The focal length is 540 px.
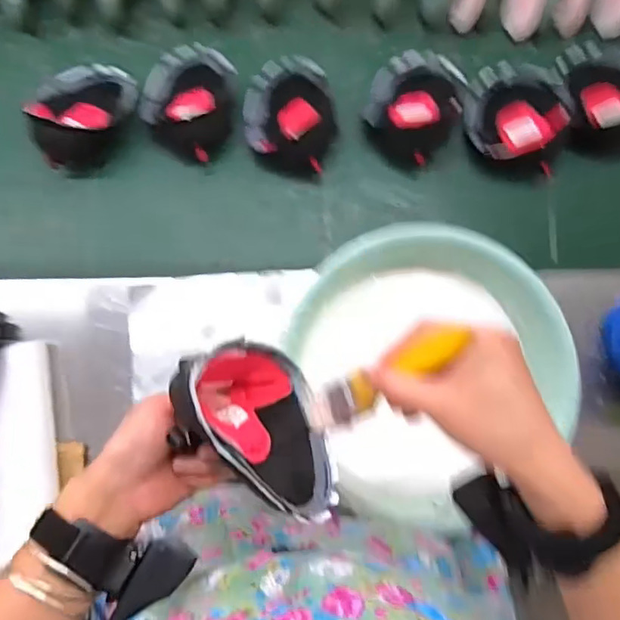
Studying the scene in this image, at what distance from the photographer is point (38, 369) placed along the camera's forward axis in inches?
24.03

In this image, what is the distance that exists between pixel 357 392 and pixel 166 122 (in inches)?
18.84

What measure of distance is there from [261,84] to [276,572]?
597mm

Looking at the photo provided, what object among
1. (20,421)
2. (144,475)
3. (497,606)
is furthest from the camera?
(20,421)

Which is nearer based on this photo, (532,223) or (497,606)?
(497,606)

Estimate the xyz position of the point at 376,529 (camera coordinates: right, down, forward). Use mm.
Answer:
(62, 202, 495)

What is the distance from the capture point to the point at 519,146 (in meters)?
0.680

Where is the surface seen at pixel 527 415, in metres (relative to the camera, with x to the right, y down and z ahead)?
(0.125, 0.061, 0.310)

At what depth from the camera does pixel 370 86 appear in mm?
698

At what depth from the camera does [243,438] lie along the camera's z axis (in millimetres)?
375

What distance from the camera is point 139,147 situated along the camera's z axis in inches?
27.73

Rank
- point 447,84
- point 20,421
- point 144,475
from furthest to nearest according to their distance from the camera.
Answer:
1. point 447,84
2. point 20,421
3. point 144,475

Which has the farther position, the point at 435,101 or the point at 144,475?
the point at 435,101

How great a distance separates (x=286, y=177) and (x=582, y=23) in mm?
439

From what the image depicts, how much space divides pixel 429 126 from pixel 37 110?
0.487 metres

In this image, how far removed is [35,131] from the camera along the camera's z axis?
64.8 centimetres

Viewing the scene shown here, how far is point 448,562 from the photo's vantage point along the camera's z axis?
0.464 m

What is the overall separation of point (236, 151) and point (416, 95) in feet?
0.805

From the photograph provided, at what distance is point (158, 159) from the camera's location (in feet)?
2.341

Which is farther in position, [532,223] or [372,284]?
[532,223]

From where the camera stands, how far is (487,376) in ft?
1.034

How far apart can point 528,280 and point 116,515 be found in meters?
0.449

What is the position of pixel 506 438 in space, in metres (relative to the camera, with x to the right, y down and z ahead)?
(0.114, 0.075, 0.310)
